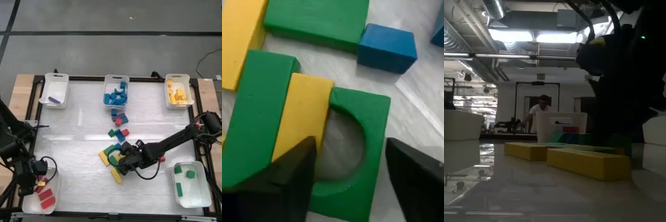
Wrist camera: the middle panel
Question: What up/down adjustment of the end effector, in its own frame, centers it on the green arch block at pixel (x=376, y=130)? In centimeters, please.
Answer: 1.5 up

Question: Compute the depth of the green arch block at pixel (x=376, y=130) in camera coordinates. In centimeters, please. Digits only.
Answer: 9.2

